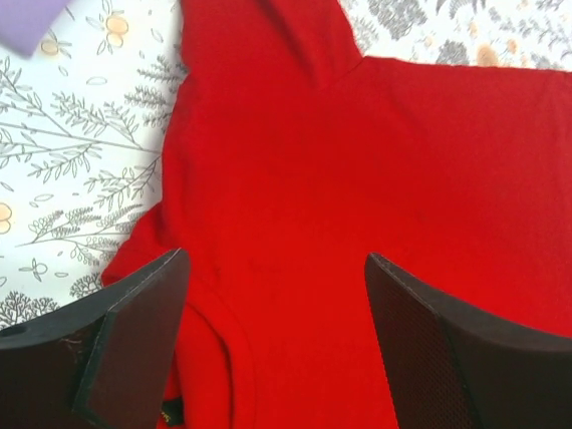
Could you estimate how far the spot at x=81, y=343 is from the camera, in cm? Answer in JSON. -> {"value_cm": 7}
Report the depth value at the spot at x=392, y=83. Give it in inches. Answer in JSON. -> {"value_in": 14}
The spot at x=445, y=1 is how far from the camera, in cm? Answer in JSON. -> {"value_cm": 40}
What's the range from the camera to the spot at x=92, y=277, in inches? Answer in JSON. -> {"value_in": 9}
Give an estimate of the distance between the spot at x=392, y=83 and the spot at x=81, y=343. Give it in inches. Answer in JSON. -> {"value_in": 14}
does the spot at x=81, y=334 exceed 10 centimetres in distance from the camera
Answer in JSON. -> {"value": false}
